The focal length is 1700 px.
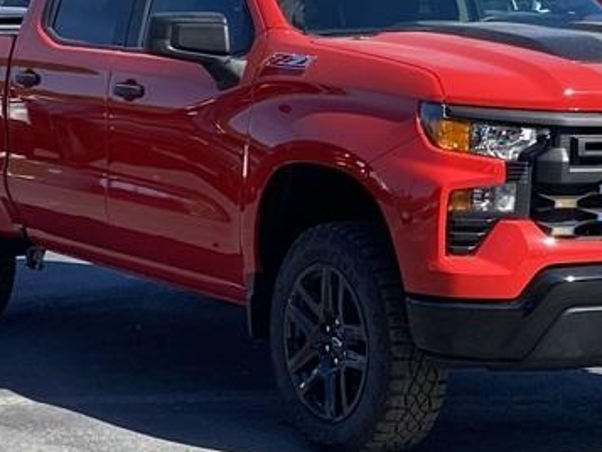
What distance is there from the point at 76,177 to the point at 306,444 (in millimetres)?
1896

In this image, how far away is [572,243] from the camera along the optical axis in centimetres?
557

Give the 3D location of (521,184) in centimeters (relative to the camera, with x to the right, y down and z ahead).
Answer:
(72, -14, 555)

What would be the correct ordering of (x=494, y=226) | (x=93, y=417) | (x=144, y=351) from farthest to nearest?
1. (x=144, y=351)
2. (x=93, y=417)
3. (x=494, y=226)

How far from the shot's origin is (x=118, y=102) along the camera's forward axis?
723 centimetres

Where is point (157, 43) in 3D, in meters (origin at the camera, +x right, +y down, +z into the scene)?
(-0.56, -0.71, 6.68)

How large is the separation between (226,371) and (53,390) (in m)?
0.84

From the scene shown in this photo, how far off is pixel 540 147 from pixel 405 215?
0.50m

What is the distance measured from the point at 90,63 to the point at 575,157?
271 centimetres

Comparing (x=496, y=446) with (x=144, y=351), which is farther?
(x=144, y=351)

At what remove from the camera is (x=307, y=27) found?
6.62 m

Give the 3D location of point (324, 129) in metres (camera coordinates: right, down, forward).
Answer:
(0.08, -0.34, 6.02)

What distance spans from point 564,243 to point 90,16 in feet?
10.1

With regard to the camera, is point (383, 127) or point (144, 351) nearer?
point (383, 127)

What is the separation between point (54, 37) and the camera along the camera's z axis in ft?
26.1

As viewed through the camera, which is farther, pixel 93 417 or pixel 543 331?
pixel 93 417

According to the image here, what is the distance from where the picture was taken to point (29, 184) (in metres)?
8.09

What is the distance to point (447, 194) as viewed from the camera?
5.54 m

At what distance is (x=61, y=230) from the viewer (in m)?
7.92

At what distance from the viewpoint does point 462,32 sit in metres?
6.35

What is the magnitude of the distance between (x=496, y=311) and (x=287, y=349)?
1.10 meters

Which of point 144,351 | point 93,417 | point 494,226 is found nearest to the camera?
point 494,226

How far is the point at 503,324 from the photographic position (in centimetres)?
555
